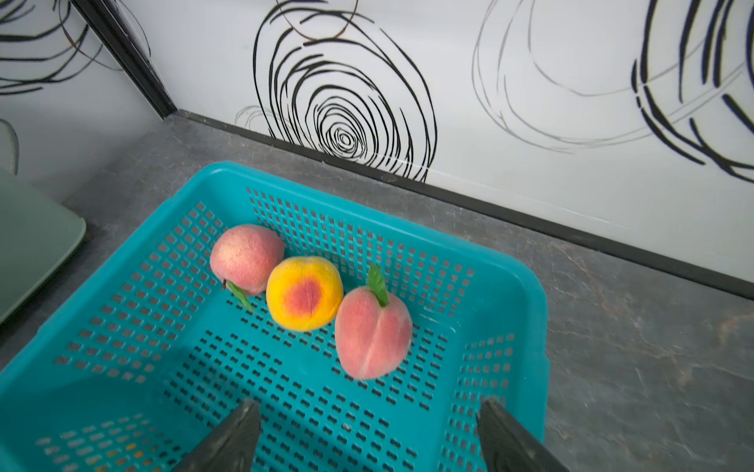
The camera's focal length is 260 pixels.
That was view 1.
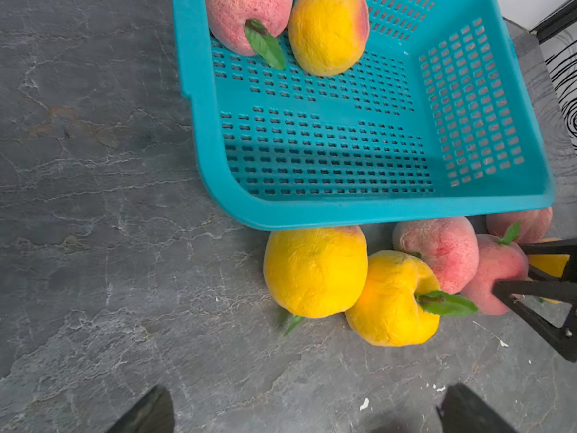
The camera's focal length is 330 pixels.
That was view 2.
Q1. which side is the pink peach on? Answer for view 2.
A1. right

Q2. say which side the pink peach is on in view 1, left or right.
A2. left

